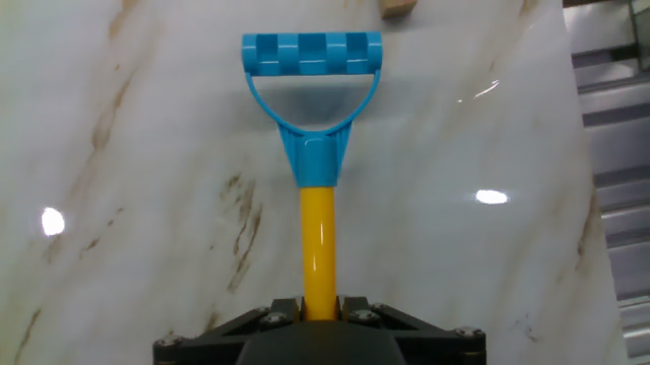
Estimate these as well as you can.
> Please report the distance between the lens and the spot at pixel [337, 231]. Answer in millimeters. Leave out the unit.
291
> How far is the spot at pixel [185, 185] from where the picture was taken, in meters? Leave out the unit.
0.289
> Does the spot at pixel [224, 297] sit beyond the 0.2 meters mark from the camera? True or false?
true
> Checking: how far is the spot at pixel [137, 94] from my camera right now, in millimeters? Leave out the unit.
288
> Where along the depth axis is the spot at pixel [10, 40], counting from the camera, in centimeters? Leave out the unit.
28.7
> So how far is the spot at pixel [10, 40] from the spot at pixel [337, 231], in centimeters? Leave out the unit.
23.7
